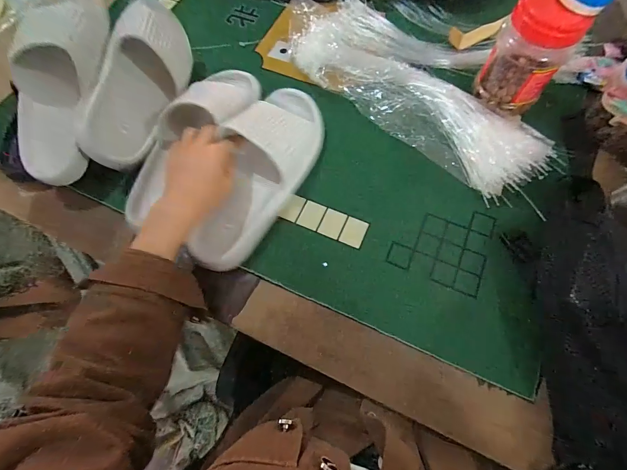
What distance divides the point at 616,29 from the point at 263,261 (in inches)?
29.09

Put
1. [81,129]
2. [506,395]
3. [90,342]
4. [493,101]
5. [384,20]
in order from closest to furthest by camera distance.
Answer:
[90,342], [506,395], [81,129], [493,101], [384,20]

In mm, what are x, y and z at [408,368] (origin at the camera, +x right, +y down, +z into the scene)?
(108, 151, 345)

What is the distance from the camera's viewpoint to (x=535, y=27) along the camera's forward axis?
360 mm

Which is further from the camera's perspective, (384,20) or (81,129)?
(384,20)

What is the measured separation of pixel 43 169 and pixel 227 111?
0.260 m

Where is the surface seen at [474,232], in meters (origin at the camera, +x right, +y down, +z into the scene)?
(0.212, -0.003, 0.400)

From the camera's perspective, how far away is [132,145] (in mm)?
461

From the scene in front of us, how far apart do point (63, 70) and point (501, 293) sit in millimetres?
606

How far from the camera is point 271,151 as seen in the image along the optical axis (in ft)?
1.295

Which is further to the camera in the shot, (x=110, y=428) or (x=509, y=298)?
(x=509, y=298)

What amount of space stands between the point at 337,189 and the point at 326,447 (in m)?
0.302

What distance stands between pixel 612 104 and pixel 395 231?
0.333 metres

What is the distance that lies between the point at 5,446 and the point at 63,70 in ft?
1.332

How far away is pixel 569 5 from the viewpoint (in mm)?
353

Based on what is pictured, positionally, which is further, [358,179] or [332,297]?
[358,179]

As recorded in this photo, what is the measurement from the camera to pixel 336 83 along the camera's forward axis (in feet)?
1.604

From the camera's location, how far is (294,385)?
377mm

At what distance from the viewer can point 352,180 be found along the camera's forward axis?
439mm

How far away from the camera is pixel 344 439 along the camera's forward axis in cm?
33.1

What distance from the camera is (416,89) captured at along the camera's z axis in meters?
0.482

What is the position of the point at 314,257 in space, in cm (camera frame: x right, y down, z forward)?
(0.1, 3.0, 40.1)

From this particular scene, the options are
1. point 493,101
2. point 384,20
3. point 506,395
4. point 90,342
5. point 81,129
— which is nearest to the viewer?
point 90,342
